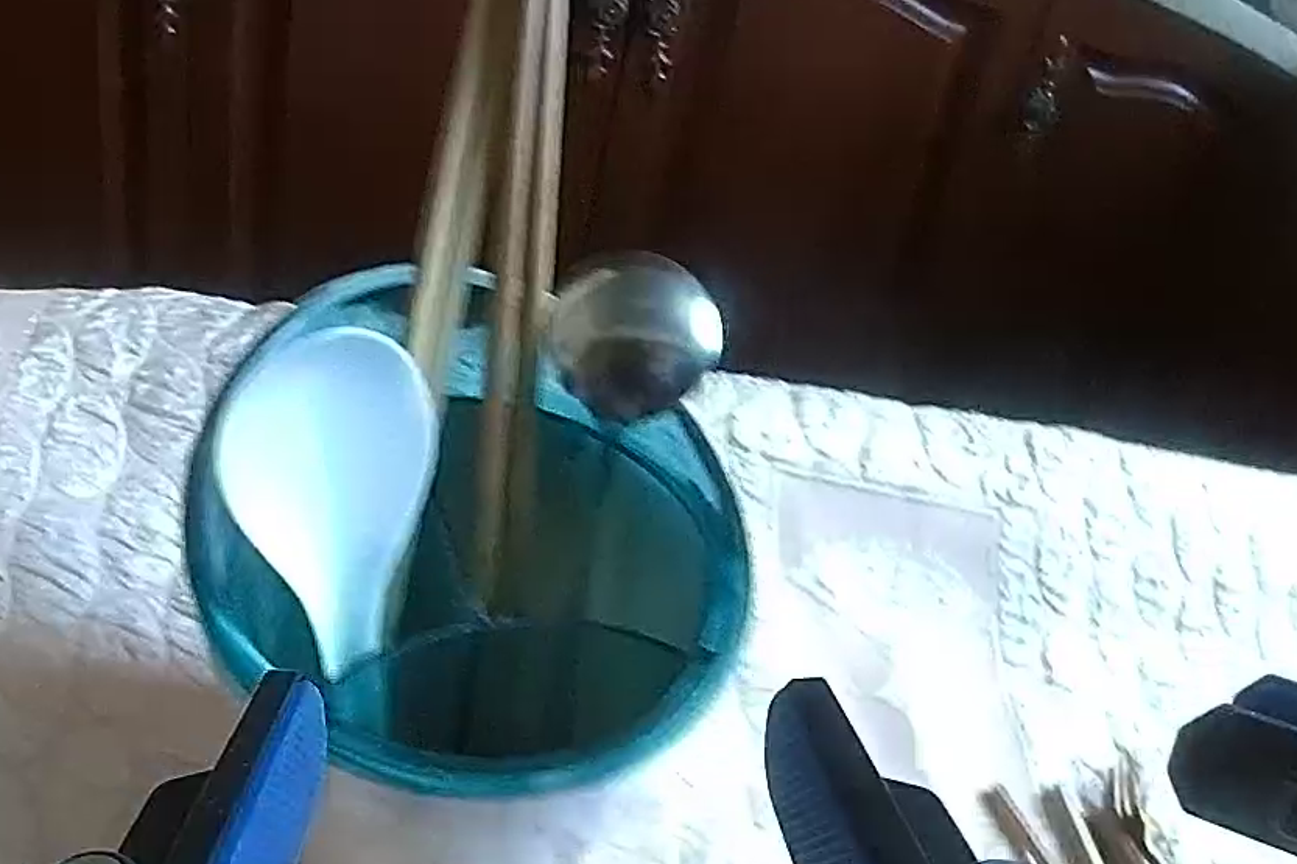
**From the camera's view, to reach the metal spoon at (636,358), which way must the white plastic spoon at (327,483) travel horizontally?**
right

**To get the teal divided insert onto the white plastic spoon at (327,483), is the required image direction down or up?**
up

**Is the metal spoon at (636,358) wider than what fits between fingers that open to 54 mm? Reply YES or NO.**
NO

**How far should the metal spoon at (636,358) move left/right, up/down and forward/back, in the camera's frame, to reach where the teal divided insert at (458,699) is? In mm, please. Roughly is fine. Positive means right and up and forward.**
(-43, -81, -17)

